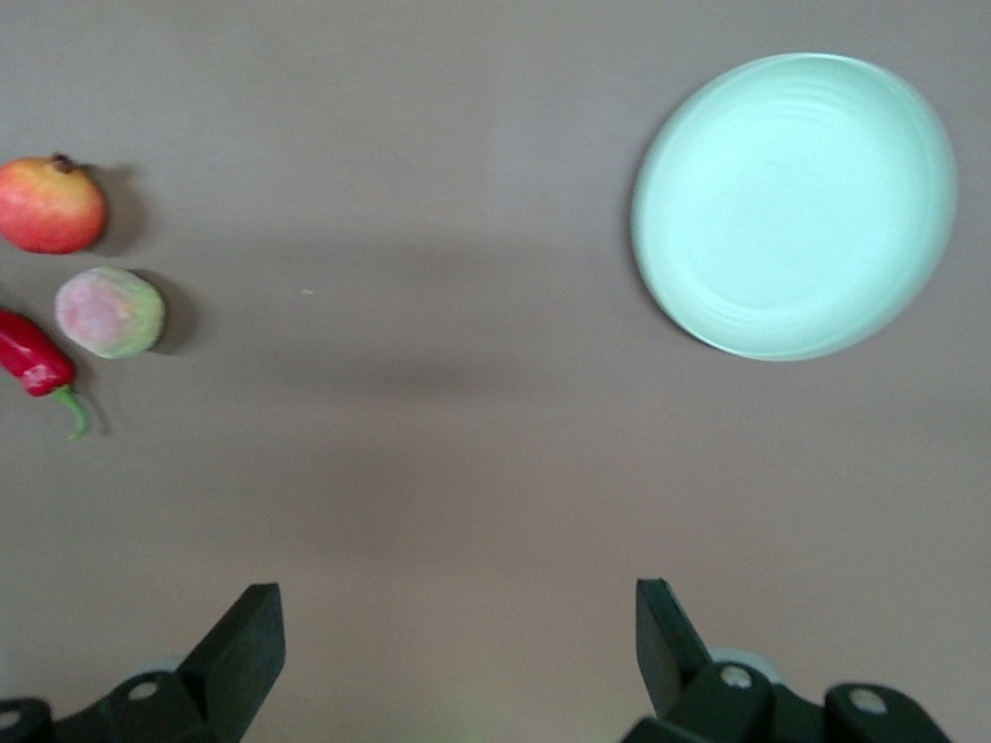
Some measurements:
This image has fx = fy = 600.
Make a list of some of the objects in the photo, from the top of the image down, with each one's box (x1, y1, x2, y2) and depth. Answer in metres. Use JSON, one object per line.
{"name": "turquoise plate", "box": [632, 54, 955, 361], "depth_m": 0.468}
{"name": "pink green peach", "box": [56, 268, 166, 359], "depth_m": 0.491}
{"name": "red chili pepper", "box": [0, 308, 88, 438], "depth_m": 0.540}

